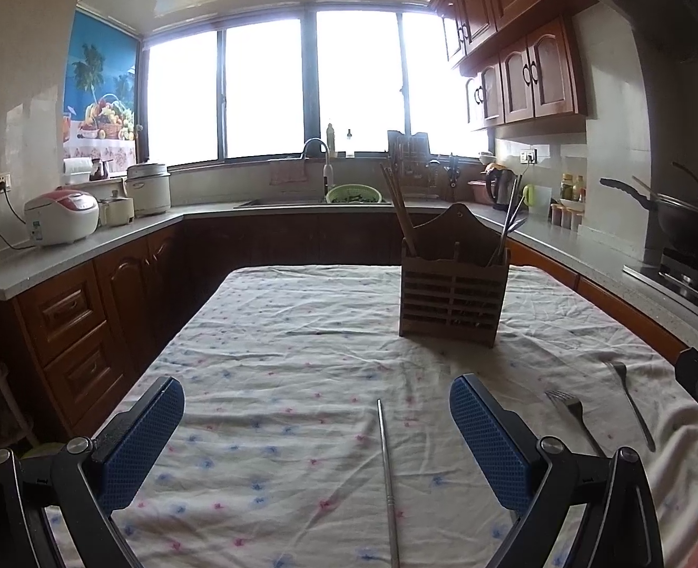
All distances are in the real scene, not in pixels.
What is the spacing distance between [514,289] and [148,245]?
4.519 ft

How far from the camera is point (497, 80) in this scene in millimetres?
1411

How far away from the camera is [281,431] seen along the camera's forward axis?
28.1cm

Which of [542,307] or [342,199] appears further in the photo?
[342,199]

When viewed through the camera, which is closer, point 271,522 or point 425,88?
point 271,522

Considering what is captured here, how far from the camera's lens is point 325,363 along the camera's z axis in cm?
39.5

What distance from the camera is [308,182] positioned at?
6.621 ft

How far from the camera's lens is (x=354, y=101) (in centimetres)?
205.7

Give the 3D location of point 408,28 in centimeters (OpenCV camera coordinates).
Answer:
(51.0, -190.2, 186.0)

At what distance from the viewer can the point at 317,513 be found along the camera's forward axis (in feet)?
0.647

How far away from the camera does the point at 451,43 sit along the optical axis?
162.9 centimetres

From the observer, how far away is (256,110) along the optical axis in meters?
2.059

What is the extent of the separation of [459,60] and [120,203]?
81.79 inches

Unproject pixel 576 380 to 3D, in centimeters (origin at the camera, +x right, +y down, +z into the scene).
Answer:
(30.1, 12.3, 33.6)

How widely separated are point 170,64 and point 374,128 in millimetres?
1703

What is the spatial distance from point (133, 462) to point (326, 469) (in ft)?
0.685

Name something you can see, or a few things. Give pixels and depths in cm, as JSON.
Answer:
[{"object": "wooden utensil holder", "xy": [450, 296], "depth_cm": 42.9}, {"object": "fork", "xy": [577, 410], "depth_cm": 27.0}, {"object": "cloth-covered table", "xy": [276, 359], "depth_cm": 40.1}, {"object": "rice cooker", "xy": [61, 217], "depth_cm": 84.1}, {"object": "metal chopstick", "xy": [389, 496], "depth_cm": 21.4}]

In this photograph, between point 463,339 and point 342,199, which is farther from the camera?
point 342,199
